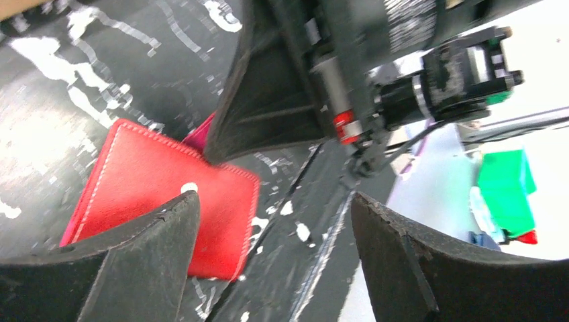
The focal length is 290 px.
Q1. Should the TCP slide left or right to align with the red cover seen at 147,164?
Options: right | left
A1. left

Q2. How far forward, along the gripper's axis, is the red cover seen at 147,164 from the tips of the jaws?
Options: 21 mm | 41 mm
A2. 21 mm

